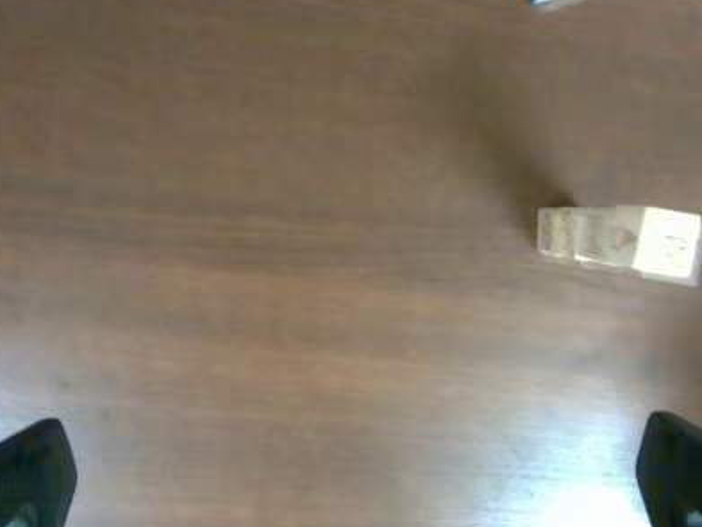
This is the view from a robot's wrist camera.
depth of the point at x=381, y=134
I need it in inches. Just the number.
14.7
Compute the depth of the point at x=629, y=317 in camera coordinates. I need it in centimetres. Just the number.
39.8
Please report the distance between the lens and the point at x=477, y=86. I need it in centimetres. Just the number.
37.4
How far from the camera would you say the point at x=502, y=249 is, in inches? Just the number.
15.2
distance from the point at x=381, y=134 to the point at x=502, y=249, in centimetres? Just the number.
11.1
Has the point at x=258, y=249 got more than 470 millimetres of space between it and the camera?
No
